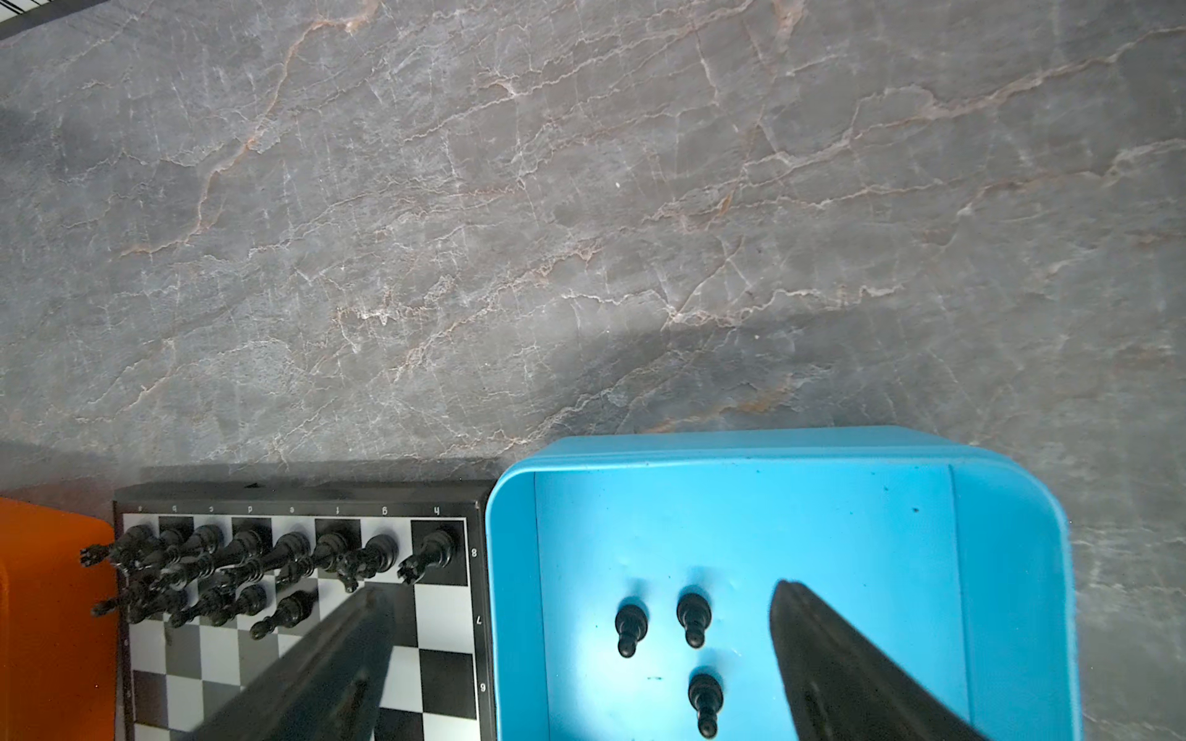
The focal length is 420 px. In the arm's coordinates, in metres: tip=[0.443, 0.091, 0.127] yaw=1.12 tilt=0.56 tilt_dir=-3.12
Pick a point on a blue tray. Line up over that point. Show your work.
Blue tray: at (1013, 578)
Where the gripper would land: (638, 484)
Offset right in the image ≈ 0.128 m
Offset up in the image ≈ -0.015 m
Image right, in the arm's axes = (cos(yaw), sin(yaw)) = (cos(1.12), sin(1.12)) = (0.436, 0.900)
Image up, in the arm's axes = (-sin(yaw), cos(yaw)) = (-0.900, 0.436)
Move = offset right · image right + offset up · image up = 0.128 · (0.436, 0.900) + (-0.015) · (-0.900, 0.436) = (0.069, 0.109) m
Goal = tip + move = (0.443, 0.091) + (0.069, 0.109) = (0.512, 0.200) m
Distance to move = √(0.069² + 0.109²) = 0.129 m
Already lined up (within 0.02 m)? 0.129 ≥ 0.02, so no
